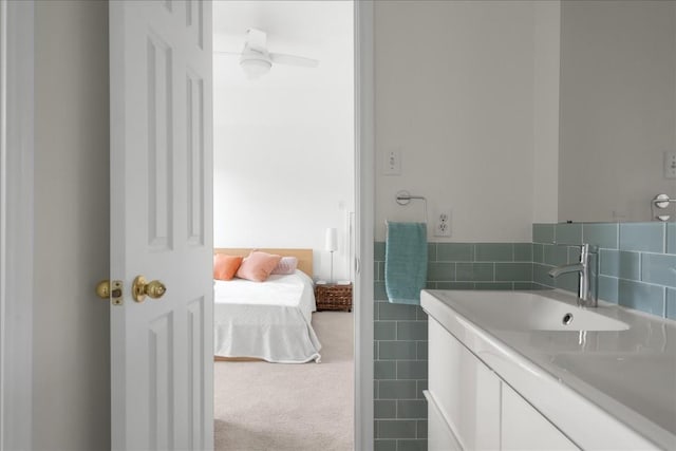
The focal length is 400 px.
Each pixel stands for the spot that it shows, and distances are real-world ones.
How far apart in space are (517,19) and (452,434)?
1.63 meters

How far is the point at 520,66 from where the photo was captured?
5.55 feet

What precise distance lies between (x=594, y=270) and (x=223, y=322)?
9.38 ft

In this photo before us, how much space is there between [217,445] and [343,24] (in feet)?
9.95

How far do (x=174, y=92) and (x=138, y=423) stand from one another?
40.1 inches

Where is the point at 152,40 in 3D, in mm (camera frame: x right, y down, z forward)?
(-557, -555, 1193)

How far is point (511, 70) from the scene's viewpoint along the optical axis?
66.6 inches

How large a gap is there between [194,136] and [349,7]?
1.96 meters

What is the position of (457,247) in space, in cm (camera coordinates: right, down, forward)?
(52, 10, 171)

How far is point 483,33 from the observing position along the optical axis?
5.54 ft

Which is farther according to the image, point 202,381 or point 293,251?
point 293,251

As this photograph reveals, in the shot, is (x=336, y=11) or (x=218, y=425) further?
(x=336, y=11)

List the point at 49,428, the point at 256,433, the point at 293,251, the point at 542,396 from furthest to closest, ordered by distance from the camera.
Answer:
the point at 293,251, the point at 256,433, the point at 49,428, the point at 542,396

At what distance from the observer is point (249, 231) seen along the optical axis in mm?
5613

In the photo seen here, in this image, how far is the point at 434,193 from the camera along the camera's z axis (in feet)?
5.58

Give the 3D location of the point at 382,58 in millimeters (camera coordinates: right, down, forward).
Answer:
(190, -706, 1681)

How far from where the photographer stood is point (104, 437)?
47.2 inches

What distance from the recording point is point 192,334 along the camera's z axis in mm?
1470

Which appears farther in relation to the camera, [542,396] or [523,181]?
[523,181]

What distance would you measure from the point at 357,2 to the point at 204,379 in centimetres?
167

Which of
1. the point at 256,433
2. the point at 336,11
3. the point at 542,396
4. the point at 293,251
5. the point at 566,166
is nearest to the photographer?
the point at 542,396

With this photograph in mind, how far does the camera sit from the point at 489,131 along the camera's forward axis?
66.8 inches

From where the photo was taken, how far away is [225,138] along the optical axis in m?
5.57
